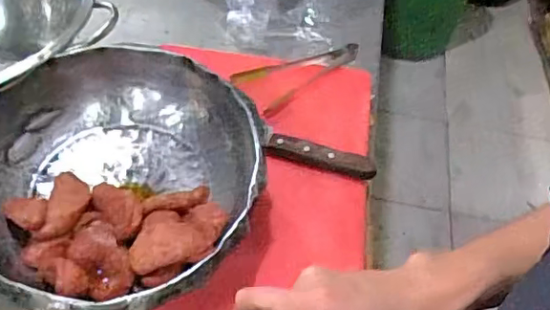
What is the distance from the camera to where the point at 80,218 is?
0.559 m

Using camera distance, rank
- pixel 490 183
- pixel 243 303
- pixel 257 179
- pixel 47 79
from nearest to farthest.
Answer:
pixel 243 303 → pixel 257 179 → pixel 47 79 → pixel 490 183

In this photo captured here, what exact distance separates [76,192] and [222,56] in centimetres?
28.8

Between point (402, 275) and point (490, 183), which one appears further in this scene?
point (490, 183)

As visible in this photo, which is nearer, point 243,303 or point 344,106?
point 243,303

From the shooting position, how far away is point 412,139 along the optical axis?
92.47 inches

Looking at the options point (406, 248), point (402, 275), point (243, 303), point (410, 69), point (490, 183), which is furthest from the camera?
point (410, 69)

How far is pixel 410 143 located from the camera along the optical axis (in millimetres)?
2339

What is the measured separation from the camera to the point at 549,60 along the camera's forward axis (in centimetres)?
239.9

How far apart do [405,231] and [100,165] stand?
1292 millimetres

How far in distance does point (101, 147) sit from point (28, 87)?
0.098 metres

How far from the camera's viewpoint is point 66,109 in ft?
2.039

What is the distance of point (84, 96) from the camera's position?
2.044 feet

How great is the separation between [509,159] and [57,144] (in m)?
2.032

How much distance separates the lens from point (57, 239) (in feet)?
1.750

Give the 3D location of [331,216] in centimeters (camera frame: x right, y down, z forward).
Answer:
(6.2, 6.6, 61.0)

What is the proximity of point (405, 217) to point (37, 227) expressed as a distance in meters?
1.388

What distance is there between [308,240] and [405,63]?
200.3 centimetres

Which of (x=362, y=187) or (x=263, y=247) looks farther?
(x=362, y=187)

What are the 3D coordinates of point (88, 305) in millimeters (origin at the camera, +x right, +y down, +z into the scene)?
(-144, 116, 446)

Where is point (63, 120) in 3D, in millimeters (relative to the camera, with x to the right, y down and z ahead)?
(-230, -38, 622)

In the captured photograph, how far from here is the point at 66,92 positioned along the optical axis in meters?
0.613

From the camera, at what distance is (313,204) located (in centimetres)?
61.1
